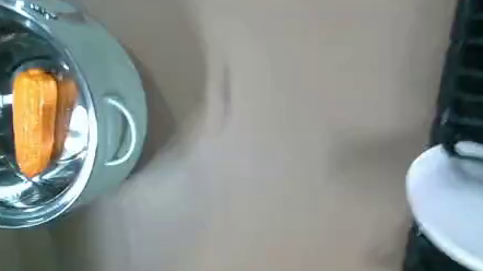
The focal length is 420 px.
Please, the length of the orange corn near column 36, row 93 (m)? about 0.127 metres
